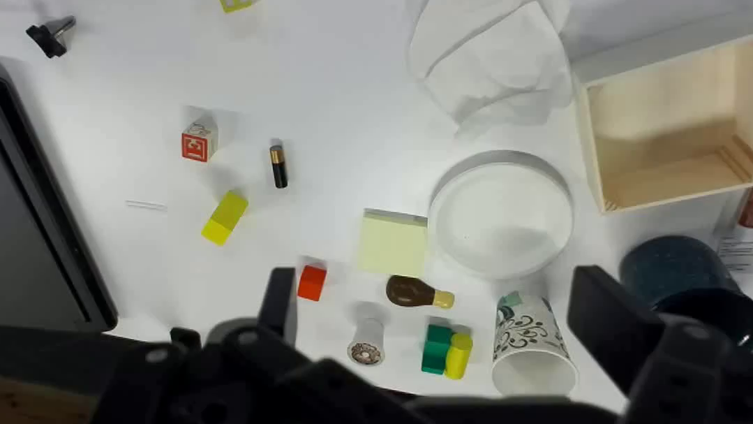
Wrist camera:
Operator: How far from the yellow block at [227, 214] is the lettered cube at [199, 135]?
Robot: ~9.5 centimetres
